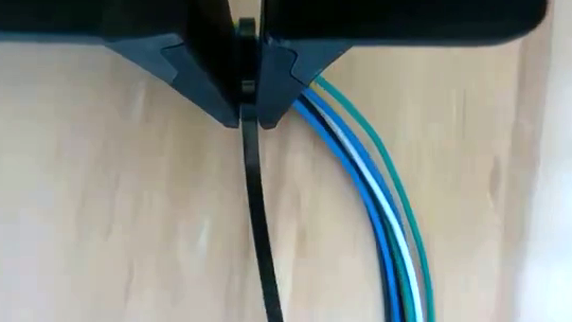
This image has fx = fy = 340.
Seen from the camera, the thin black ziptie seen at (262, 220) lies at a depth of 0.116 meters.
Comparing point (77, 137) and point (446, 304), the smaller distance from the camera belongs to point (77, 137).
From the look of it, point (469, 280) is 0.135 meters from the camera.
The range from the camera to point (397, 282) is 0.129 meters.
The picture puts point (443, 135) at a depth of 0.132 meters.
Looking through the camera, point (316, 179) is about 0.123 meters away.
